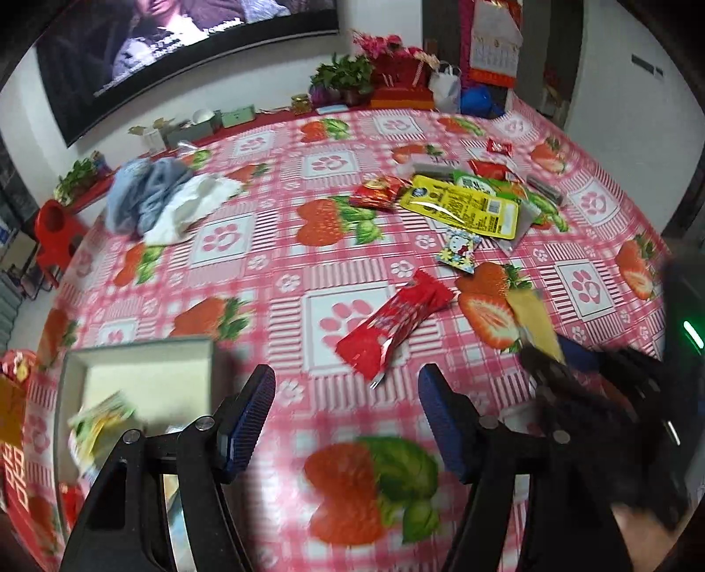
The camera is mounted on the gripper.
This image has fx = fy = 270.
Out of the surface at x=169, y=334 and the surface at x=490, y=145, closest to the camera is the surface at x=169, y=334.
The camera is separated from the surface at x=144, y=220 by 26.7 cm.
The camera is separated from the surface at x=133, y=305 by 22.8 cm.
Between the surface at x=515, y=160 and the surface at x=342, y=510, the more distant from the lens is the surface at x=515, y=160.
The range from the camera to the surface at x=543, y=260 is 22.2 cm.
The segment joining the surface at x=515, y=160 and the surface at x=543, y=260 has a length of 22.3 cm.
